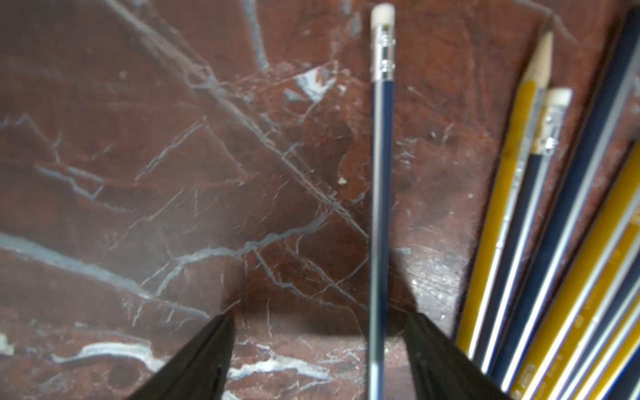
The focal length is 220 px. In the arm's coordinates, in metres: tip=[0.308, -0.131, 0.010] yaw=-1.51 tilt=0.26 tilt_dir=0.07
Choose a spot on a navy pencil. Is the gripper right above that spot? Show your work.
Navy pencil: at (380, 190)
Spot straight below the gripper: (318, 323)
Error right in the image ≈ 0.022 m
Error up in the image ≈ 0.055 m
Image right, in the arm's axes = (cos(yaw), sin(yaw)) = (cos(-1.51), sin(-1.51)) = (0.061, -0.998)
Image up, in the arm's axes = (-sin(yaw), cos(yaw)) = (0.998, 0.061)
Move = error right × image right + error up × image up = 0.022 × (0.061, -0.998) + 0.055 × (0.998, 0.061) = (0.056, -0.019) m
New position = tip + move = (0.308, -0.131) + (0.056, -0.019) = (0.364, -0.150) m
Length of the move = √(0.056² + (-0.019)²) = 0.059 m
Lined up (within 0.02 m)? 0.059 ≥ 0.02, so no
